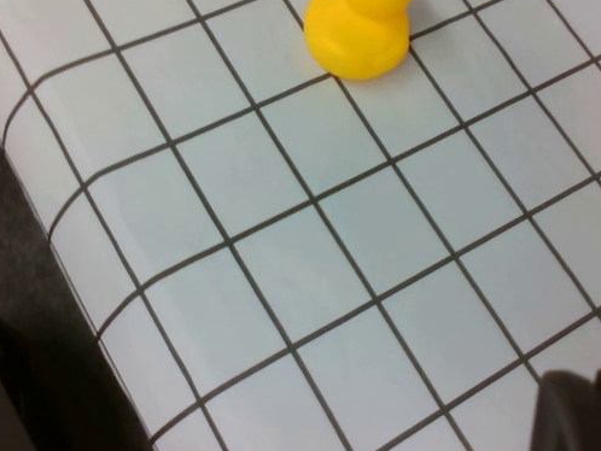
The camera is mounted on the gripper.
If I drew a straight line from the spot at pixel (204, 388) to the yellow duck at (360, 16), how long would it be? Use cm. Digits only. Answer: 16.4
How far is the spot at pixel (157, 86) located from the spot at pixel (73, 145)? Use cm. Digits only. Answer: 4.3
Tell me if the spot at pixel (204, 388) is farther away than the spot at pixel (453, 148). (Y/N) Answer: N
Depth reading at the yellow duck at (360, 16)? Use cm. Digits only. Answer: 30.5
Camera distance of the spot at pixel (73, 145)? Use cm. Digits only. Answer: 29.5
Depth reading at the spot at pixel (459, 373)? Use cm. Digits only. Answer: 27.5
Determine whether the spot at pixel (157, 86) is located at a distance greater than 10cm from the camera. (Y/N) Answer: Y
